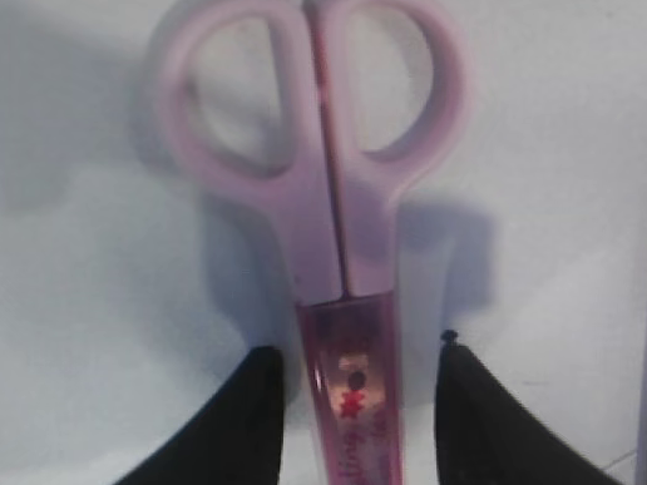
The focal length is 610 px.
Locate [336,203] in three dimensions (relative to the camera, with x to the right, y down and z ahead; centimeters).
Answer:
(0.2, -0.7, 11.5)

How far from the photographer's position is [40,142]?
0.105m

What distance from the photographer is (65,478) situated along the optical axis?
0.125 metres

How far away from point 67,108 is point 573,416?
120 millimetres

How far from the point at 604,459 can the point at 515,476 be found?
0.267 ft

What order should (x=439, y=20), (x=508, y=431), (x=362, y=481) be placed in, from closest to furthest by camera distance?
1. (x=508, y=431)
2. (x=439, y=20)
3. (x=362, y=481)

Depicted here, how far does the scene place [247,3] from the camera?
0.102 meters

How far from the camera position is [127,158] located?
0.108 meters

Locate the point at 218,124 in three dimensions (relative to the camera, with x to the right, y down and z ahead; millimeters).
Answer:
(-18, -21, 108)

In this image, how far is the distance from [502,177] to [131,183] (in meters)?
0.069

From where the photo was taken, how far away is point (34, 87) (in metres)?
0.103

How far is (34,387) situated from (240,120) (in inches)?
2.47

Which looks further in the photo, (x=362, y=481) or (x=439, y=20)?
(x=362, y=481)

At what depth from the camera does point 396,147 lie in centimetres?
11.3

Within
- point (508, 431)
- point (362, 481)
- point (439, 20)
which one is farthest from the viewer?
point (362, 481)

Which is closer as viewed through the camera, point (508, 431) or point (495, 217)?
point (508, 431)

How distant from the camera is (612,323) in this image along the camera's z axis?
0.432 feet

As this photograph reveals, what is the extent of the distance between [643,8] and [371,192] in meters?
0.061

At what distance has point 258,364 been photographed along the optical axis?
110 millimetres

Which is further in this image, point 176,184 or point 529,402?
point 529,402

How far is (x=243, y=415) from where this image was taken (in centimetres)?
9.2

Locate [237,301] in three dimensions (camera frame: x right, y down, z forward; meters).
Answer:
(-0.016, 0.011, 0.118)
